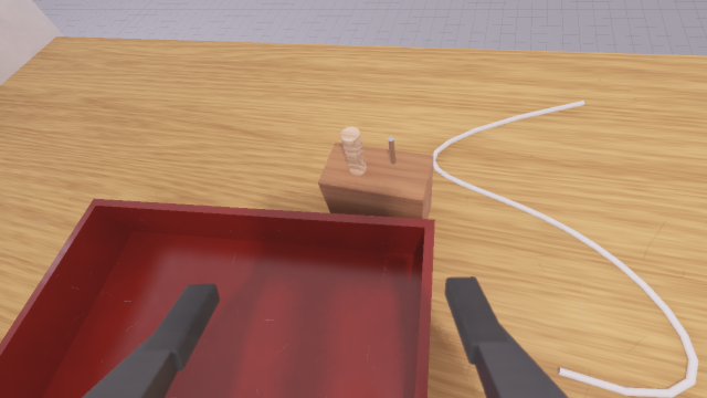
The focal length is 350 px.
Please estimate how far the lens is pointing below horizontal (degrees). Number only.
56
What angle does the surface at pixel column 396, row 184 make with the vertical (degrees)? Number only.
90
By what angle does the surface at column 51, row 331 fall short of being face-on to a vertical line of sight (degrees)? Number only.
90
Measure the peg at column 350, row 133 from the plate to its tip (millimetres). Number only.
38
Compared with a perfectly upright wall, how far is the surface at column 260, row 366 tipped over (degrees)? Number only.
90
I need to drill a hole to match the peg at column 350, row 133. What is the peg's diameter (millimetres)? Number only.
13
